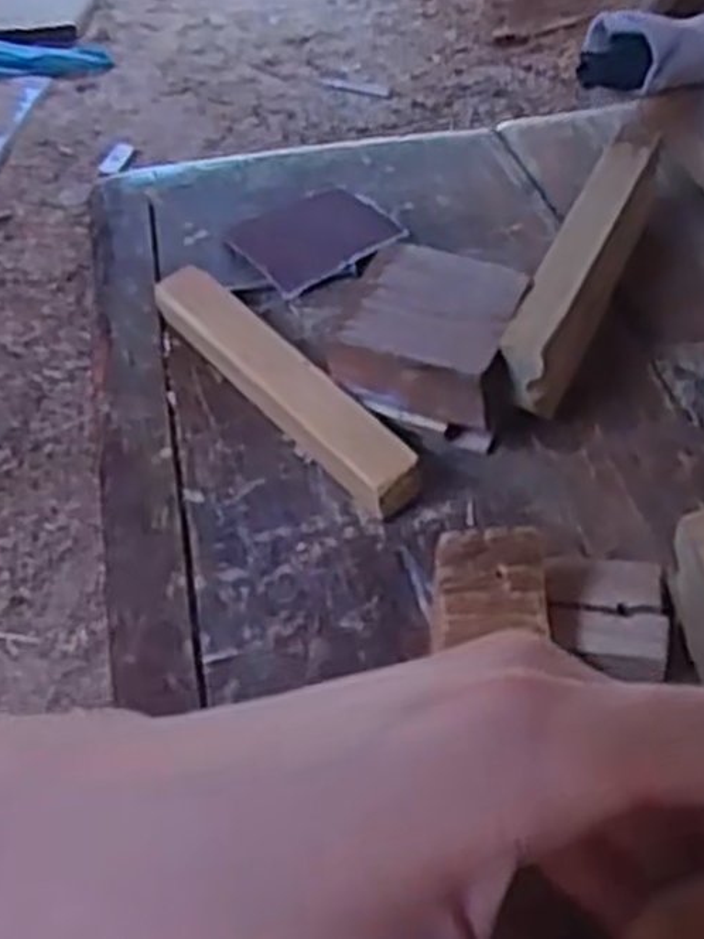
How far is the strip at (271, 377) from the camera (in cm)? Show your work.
Opposite edges: (171, 273), (410, 502)
Real size ≈ 10.8 cm
Size in the image = √((410 − 171)² + (502 − 273)²) = 331 px
Focal length ≈ 1120 px
Depth = focal length × real size ÷ size in the image = 1120 × 10.8 ÷ 331 = 36.5 cm
